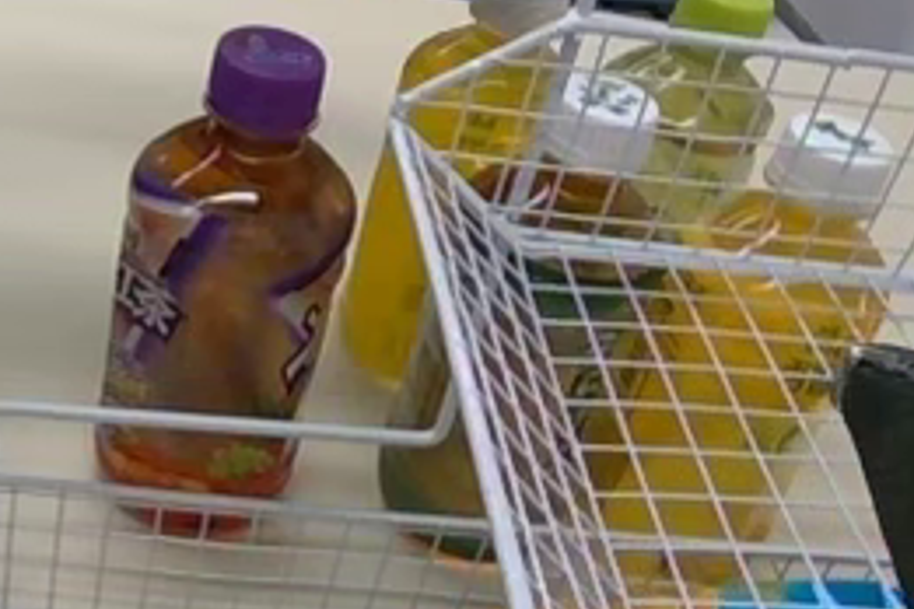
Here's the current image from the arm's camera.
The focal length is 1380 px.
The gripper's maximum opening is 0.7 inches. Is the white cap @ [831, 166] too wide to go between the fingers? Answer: Yes
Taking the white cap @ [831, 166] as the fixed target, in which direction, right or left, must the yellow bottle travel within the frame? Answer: Right
